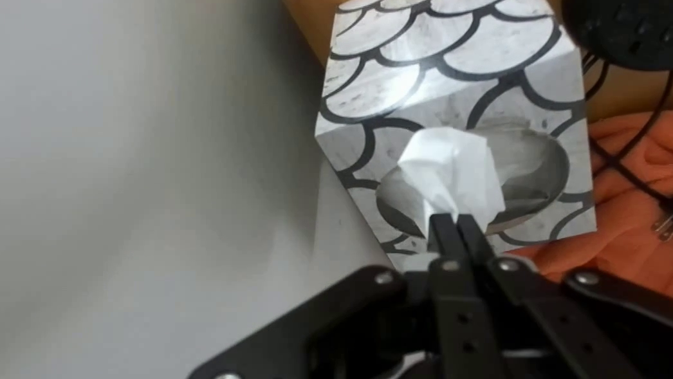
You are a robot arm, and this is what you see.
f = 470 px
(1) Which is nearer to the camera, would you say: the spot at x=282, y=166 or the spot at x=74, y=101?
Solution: The spot at x=74, y=101
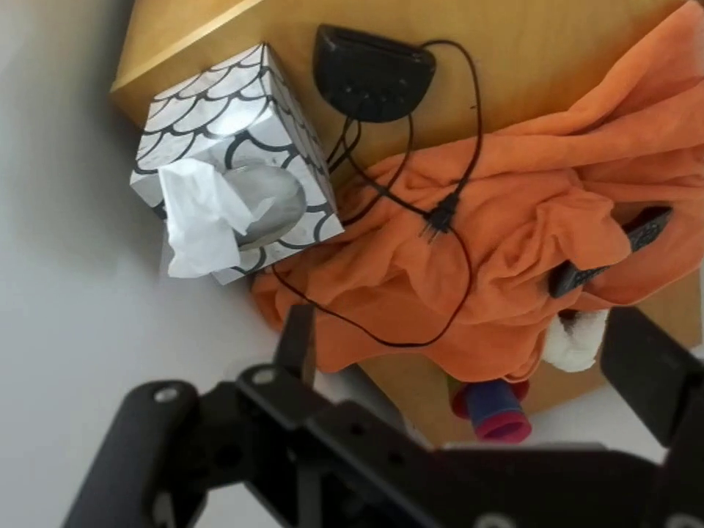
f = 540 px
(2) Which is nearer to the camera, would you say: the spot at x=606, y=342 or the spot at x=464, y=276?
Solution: The spot at x=606, y=342
